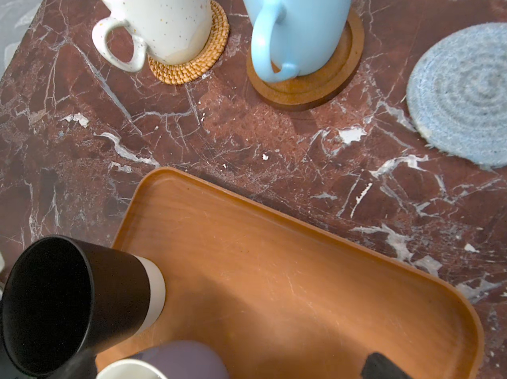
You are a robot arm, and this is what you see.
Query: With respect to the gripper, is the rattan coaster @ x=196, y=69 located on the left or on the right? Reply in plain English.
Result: The side of the gripper that the rattan coaster @ x=196, y=69 is on is the left.
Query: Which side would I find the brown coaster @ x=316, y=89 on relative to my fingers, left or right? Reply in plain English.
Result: To center on the brown coaster @ x=316, y=89, the arm must translate right.
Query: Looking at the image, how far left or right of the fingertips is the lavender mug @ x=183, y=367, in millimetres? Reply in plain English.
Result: I need to move sideways to line up with the lavender mug @ x=183, y=367, and the move is 26 millimetres to the left.
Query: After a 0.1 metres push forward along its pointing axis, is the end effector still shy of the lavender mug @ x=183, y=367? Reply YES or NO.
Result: NO
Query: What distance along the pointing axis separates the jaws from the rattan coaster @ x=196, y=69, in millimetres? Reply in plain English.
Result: The approach depth from the fingertips to the rattan coaster @ x=196, y=69 is about 282 millimetres.
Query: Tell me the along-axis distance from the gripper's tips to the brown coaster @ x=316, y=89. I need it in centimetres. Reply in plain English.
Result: The gripper's remaining advance to be level with the brown coaster @ x=316, y=89 is 20.5 centimetres.
